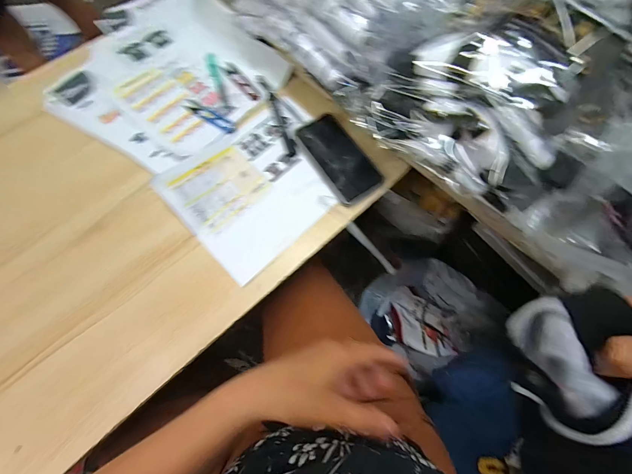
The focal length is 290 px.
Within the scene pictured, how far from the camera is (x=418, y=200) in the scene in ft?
2.67

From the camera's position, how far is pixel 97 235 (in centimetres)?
43.5

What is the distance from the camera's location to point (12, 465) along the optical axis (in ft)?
1.14

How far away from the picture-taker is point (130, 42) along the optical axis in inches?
21.23

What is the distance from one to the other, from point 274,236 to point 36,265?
1.126ft

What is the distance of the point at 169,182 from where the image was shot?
0.45 m

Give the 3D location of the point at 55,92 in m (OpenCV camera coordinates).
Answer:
(-0.461, -0.255, 0.510)

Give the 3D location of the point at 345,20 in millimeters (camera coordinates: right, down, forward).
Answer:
(37, -278, 371)

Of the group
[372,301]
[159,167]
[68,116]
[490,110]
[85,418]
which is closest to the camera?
[490,110]

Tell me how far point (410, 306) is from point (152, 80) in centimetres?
73.3

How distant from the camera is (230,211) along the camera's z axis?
449 mm

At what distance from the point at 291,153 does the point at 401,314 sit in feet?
1.66

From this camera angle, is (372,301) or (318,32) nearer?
(318,32)

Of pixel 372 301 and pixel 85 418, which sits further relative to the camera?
pixel 372 301

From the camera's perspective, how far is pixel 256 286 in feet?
1.36

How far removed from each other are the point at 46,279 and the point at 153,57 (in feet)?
1.40

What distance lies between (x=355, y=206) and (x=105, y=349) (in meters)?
0.40

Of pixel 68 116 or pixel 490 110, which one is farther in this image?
pixel 68 116

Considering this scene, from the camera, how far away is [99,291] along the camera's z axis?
41.5cm

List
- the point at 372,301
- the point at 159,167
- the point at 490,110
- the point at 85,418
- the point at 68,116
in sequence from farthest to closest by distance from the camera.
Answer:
the point at 372,301, the point at 68,116, the point at 159,167, the point at 85,418, the point at 490,110

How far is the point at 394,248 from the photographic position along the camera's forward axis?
96.6 centimetres

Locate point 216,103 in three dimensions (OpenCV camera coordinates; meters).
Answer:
(-0.176, -0.237, 0.513)

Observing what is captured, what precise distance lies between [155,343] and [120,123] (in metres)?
0.37
